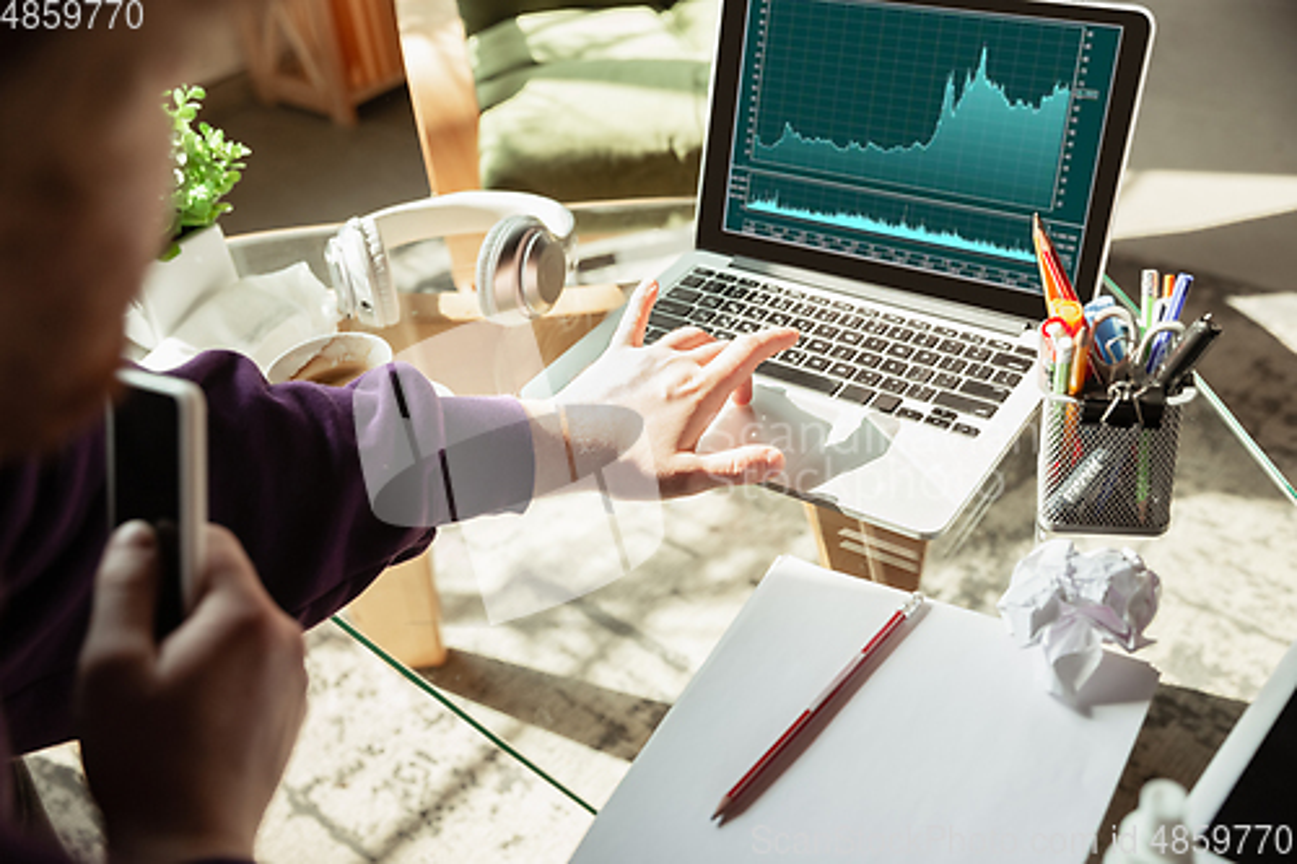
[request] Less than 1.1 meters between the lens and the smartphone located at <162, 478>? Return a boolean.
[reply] True
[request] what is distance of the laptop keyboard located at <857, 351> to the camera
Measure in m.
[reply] 0.863
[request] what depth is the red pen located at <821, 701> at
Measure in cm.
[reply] 66.8
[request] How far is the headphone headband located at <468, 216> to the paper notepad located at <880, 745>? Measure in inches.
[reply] 19.0
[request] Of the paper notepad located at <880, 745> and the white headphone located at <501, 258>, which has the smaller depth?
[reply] paper notepad
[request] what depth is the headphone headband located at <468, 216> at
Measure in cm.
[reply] 96.0
